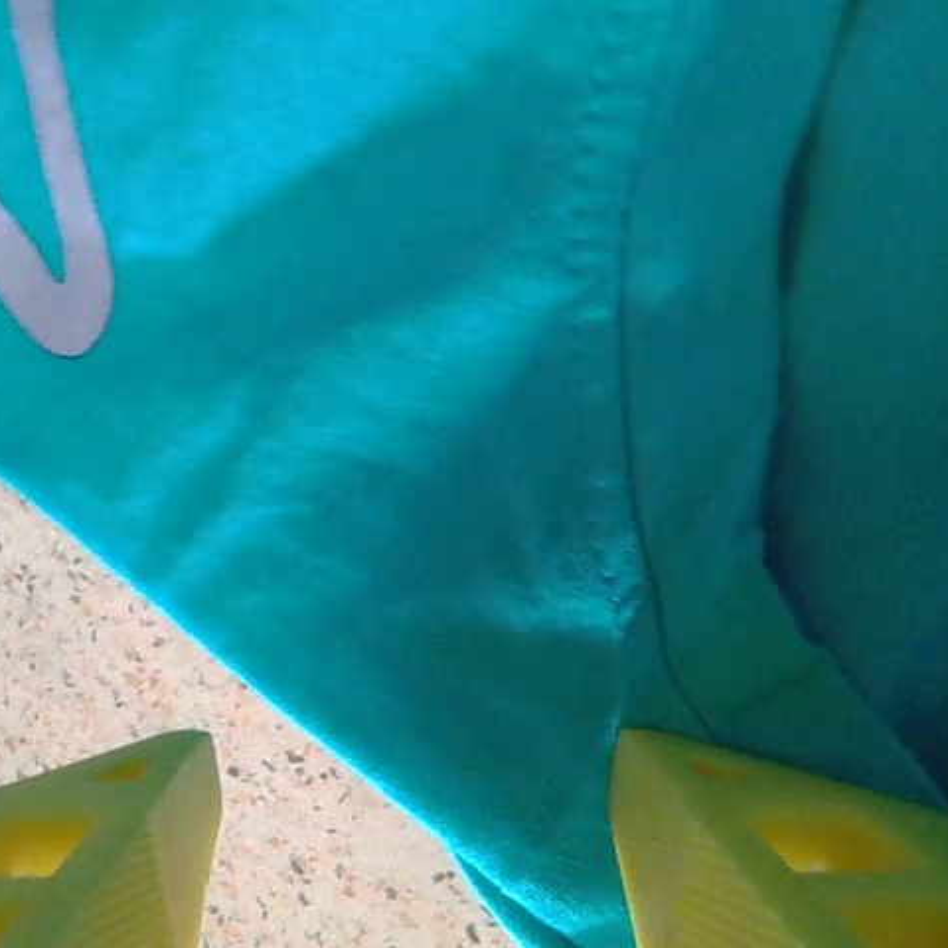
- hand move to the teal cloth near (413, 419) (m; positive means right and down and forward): 0.00, -0.03, 0.03
